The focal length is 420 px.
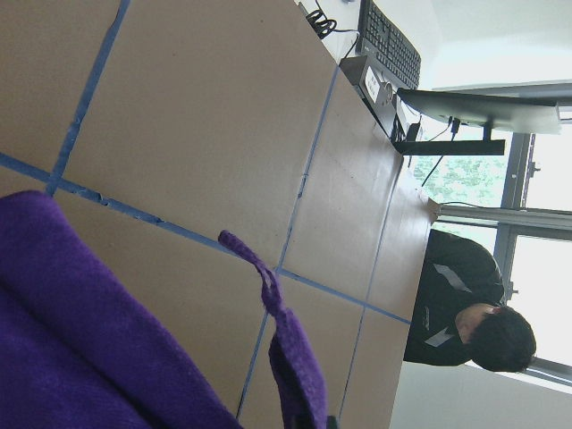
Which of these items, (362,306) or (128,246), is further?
(362,306)

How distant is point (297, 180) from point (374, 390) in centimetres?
72.6

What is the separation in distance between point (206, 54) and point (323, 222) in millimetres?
399

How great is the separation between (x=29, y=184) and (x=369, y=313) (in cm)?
86.1

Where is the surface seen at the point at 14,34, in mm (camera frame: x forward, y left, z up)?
(347, 228, 154)

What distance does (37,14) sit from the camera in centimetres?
35.9

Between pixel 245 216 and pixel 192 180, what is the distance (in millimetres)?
116

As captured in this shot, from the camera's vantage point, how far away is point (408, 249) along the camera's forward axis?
1.257m

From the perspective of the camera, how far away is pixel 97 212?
0.425 m

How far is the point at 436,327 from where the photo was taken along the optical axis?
1.634 metres

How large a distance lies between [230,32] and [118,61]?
7.08 inches

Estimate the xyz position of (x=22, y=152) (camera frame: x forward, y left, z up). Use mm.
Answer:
(362, 230, 56)

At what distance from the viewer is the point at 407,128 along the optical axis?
4.453ft

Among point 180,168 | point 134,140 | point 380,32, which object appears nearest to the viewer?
point 134,140

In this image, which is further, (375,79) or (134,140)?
(375,79)

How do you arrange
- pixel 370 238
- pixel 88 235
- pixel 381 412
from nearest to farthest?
pixel 88 235
pixel 370 238
pixel 381 412

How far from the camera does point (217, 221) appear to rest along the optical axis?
0.569 m

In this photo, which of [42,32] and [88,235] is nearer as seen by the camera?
[42,32]

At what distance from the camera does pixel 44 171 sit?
0.378 m

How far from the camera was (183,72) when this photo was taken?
494 mm

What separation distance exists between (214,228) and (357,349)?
0.611m

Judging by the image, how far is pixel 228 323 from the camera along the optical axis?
0.611 m

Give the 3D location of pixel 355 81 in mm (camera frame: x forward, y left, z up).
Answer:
(952, -158, 310)
